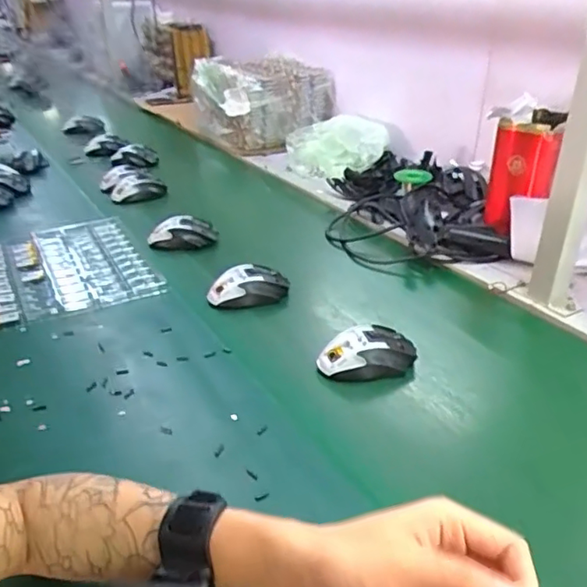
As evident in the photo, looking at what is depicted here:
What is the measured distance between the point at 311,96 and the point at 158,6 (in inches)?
42.56

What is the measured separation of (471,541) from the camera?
28.8cm

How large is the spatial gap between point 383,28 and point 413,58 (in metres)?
0.099

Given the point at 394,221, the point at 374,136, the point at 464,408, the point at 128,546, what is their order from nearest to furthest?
1. the point at 128,546
2. the point at 464,408
3. the point at 394,221
4. the point at 374,136

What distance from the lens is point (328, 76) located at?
1532mm

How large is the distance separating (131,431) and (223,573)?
284 mm

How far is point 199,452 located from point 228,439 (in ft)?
0.103

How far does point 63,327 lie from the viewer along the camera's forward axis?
769 millimetres

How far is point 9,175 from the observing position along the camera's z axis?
122.7cm

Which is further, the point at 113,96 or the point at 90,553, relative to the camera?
the point at 113,96

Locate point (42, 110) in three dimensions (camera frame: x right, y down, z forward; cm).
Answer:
(-81.1, -58.7, 193.3)

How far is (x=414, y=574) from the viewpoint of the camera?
0.892ft

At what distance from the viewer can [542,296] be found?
0.811 metres

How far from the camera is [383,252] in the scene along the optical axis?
97.3 cm

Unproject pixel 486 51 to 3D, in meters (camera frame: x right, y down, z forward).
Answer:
(0.410, -0.514, 1.299)

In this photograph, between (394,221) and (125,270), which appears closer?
(125,270)

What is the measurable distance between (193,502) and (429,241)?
0.697 meters

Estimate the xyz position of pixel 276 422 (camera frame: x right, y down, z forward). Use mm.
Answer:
(-18, 134, 599)

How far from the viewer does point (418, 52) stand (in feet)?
4.669

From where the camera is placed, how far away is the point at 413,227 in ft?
3.220

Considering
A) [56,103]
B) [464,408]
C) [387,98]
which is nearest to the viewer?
[464,408]

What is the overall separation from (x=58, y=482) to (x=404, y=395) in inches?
15.28

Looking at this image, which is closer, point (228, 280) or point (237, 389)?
point (237, 389)
